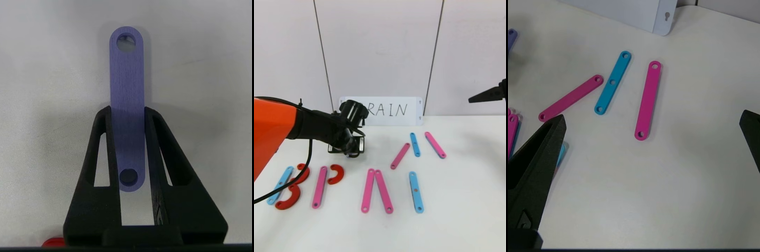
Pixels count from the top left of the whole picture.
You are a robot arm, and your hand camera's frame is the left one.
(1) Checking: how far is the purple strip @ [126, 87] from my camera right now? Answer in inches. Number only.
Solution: 4.5
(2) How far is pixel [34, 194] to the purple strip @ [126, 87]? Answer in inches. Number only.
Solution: 3.2
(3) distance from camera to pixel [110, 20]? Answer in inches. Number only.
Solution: 4.9
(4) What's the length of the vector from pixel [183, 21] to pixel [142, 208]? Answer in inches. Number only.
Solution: 4.2
